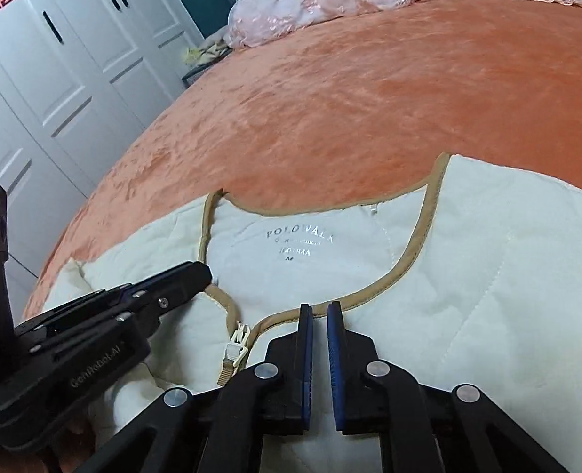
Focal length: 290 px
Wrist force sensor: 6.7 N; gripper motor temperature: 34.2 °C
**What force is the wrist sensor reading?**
The wrist force sensor reads 6.7 N.

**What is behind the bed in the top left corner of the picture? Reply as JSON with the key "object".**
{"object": "white panelled door"}

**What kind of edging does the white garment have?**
It is edged with a tan or brown trim.

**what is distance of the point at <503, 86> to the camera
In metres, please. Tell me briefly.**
Depth: 0.179 m.

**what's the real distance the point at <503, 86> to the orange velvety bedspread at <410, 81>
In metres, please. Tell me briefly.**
It comes to 0.095 m.

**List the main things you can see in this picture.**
White garment, orange bedspread, black gripper, white panelled doors, clear plastic

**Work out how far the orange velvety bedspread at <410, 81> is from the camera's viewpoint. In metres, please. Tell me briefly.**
It's 0.243 m away.

